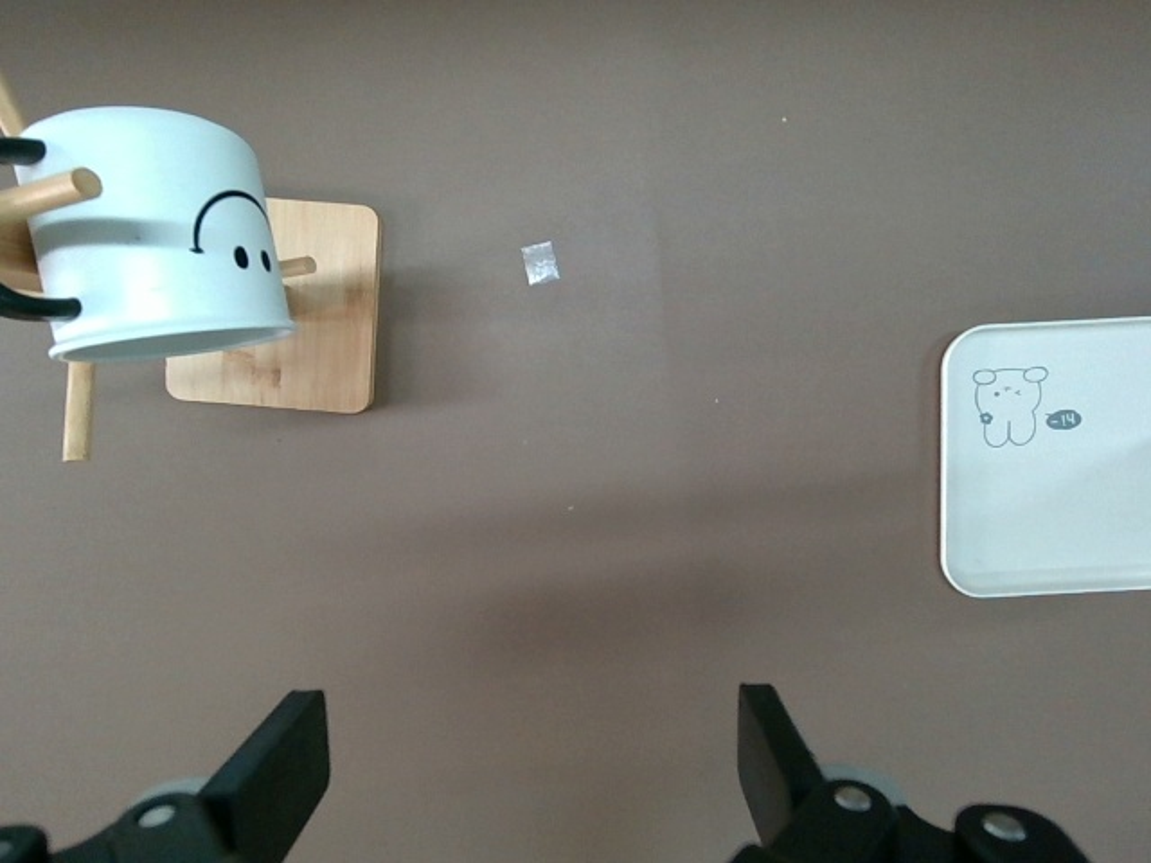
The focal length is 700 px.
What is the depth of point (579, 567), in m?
0.570
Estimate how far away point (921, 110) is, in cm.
53.3
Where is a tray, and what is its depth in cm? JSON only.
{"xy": [1045, 430], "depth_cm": 55.5}
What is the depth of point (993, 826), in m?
0.096
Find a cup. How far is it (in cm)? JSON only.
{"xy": [157, 268], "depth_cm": 26.3}
